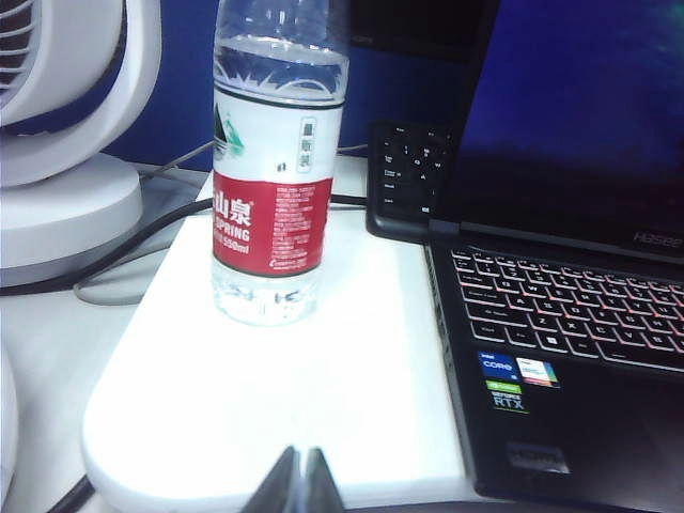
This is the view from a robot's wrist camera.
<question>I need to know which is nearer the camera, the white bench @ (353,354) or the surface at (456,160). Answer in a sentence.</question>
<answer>Comparing the white bench @ (353,354) and the surface at (456,160), the smaller distance from the camera belongs to the white bench @ (353,354).</answer>
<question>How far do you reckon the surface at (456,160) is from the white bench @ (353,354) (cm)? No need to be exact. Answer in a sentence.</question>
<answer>From the surface at (456,160) to the white bench @ (353,354) it is 17 cm.</answer>
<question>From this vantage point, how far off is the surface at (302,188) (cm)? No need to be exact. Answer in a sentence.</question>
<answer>Seen from the camera, the surface at (302,188) lies at a depth of 24 cm.</answer>
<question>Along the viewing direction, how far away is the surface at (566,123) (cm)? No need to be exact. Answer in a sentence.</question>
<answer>From the viewpoint of this photo, the surface at (566,123) is 34 cm away.</answer>
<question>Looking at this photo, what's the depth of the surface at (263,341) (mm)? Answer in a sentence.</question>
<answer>From the lens, the surface at (263,341) is about 266 mm away.</answer>
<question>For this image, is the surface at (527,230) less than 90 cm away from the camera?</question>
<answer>Yep</answer>
